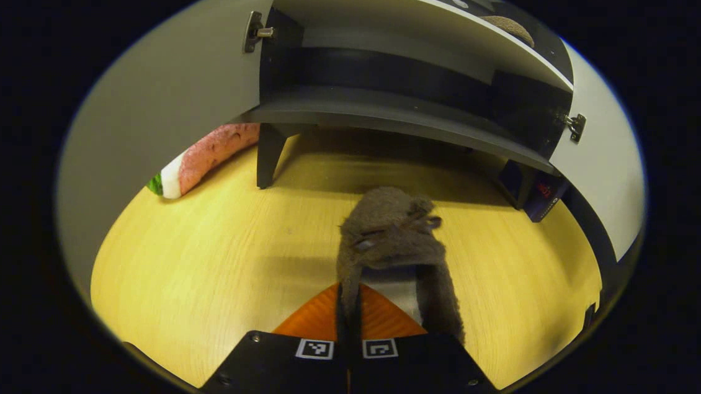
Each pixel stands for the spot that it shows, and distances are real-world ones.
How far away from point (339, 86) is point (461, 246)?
396mm

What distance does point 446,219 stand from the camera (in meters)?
0.260

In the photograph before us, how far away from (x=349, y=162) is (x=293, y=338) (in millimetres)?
318

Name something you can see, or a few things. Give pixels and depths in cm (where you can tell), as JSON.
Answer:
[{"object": "dark blue box", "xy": [541, 194]}, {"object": "brown fuzzy shoe", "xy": [391, 237], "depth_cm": 13.8}, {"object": "dark bottom shelf", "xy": [386, 116], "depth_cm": 18.6}]

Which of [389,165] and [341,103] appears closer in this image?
[341,103]

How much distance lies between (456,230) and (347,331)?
22.3 cm

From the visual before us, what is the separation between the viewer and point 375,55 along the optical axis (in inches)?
12.88

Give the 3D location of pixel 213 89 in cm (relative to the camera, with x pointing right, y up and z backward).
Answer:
(-9.7, 8.8, -9.5)

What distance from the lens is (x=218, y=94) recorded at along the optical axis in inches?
4.05

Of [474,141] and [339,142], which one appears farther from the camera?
[339,142]

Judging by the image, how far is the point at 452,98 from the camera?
0.398 m

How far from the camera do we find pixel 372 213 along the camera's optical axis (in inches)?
6.49

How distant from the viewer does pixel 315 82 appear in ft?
1.214

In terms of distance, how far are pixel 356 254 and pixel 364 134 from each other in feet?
1.301

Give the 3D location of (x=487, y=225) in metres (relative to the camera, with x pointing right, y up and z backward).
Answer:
(0.221, -0.050, -0.261)

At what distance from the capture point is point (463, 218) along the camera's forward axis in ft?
0.874

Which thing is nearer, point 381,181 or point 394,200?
point 394,200

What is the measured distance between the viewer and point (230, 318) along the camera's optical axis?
0.393ft
